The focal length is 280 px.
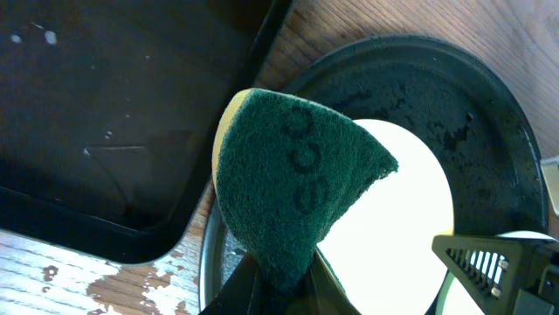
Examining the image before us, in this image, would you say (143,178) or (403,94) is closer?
(143,178)

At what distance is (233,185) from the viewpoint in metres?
0.073

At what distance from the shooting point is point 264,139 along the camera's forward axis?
0.072 m

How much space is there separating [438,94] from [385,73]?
0.207 ft

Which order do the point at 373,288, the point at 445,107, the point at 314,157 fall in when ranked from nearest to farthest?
the point at 314,157
the point at 373,288
the point at 445,107

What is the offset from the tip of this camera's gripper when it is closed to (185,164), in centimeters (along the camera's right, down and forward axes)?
(-6.3, -2.9, 9.2)

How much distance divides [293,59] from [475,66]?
169mm

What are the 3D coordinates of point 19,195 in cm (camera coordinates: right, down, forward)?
(-14.6, 2.1, 15.6)

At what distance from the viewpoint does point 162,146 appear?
18.2 cm

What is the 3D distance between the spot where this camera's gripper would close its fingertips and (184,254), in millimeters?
122

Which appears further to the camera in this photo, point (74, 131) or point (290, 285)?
point (74, 131)

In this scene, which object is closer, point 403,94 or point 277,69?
point 277,69

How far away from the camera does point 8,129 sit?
155 millimetres

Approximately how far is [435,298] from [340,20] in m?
0.264

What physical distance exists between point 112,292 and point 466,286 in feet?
0.839

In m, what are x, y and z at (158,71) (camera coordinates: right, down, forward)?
(-0.078, -0.055, 0.179)

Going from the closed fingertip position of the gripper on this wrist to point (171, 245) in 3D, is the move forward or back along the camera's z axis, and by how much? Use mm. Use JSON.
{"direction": "forward", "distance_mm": 57}

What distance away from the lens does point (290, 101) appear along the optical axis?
0.073 m

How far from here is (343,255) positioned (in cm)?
22.9

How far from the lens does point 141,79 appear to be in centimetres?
17.6

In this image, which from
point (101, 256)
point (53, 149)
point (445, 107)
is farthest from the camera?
point (445, 107)

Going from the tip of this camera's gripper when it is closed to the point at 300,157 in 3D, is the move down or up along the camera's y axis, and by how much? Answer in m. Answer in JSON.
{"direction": "up", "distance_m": 0.034}

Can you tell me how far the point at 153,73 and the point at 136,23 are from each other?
31 mm

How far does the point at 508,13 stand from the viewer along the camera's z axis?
0.974 feet

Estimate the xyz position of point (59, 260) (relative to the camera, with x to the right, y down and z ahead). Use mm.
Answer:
(-133, 61, 168)

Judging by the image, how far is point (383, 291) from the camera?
0.244 metres

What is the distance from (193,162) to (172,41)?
0.079 m
